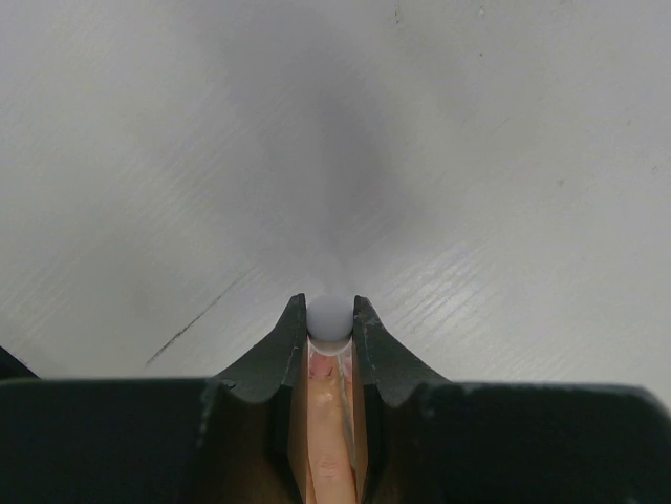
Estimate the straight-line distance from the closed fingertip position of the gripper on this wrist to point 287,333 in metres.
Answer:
0.044

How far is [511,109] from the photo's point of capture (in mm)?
154

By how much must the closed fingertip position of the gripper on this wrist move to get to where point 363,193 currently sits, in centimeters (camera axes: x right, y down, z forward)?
(1.2, -4.3, 1.3)

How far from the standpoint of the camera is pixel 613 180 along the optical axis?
0.524ft

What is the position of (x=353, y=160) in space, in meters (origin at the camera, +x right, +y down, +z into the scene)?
(0.007, -0.038, 0.160)

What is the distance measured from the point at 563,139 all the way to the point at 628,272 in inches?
2.50

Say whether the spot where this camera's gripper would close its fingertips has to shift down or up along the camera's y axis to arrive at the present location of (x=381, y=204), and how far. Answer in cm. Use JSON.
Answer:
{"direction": "up", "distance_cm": 3.9}

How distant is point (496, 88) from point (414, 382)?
0.123 meters

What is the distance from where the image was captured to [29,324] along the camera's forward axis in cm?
18.2

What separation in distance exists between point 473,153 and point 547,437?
14.2 centimetres

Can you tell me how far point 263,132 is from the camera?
6.20 inches

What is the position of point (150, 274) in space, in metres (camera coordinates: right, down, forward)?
(-0.079, 0.007, 0.174)

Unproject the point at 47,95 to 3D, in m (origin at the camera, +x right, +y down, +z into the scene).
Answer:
(-0.110, -0.062, 0.155)

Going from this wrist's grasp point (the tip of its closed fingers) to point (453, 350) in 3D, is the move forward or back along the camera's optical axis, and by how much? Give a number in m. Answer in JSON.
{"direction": "forward", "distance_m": 0.031}

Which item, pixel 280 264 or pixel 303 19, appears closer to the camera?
pixel 303 19

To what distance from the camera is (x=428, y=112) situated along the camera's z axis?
155mm

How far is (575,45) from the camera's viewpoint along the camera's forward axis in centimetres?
14.7

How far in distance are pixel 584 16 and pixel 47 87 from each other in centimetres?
20.0

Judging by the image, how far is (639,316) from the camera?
175 millimetres

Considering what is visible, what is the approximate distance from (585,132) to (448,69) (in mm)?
58

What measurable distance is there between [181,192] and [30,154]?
2.42 inches

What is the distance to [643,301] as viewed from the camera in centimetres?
17.3

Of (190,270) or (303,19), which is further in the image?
(190,270)

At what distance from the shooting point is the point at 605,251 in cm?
16.7

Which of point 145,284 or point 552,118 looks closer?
point 552,118
